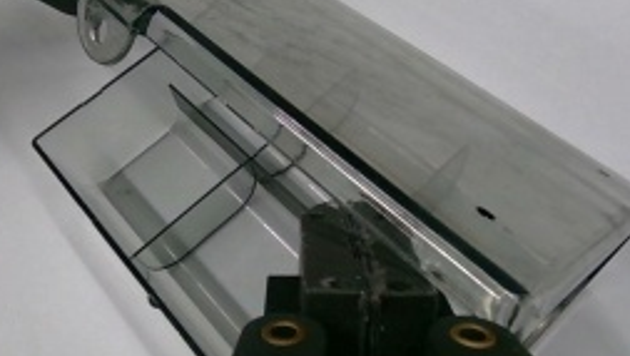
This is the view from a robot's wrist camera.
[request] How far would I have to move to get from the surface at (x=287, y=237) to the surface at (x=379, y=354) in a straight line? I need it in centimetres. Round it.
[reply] 15 cm
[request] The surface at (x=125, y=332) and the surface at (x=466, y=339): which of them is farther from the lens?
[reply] the surface at (x=125, y=332)
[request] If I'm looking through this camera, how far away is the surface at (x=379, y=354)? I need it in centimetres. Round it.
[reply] 7 cm
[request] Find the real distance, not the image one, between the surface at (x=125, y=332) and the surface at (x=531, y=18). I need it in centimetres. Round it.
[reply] 23 cm
